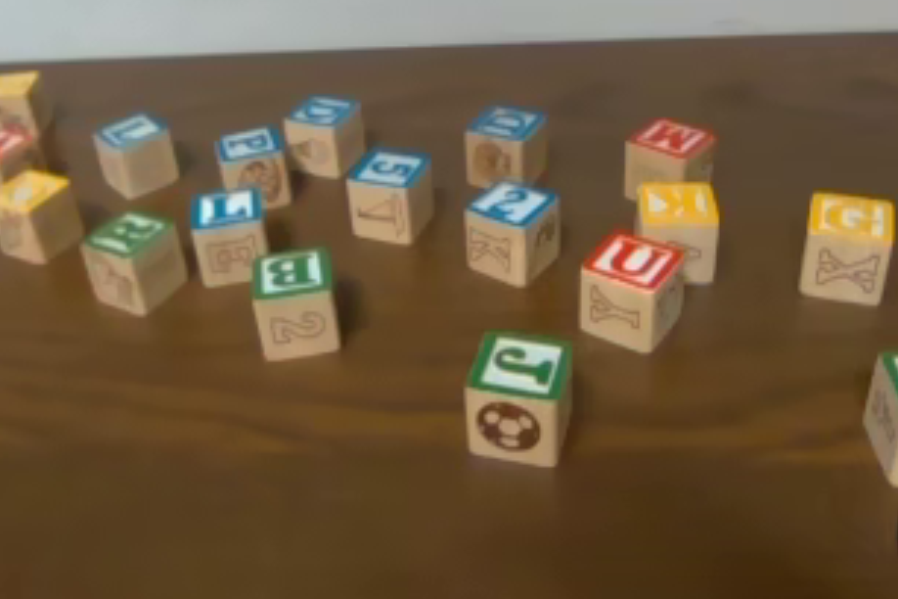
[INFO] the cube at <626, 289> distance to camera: 349 millimetres
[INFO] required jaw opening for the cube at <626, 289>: 37 millimetres
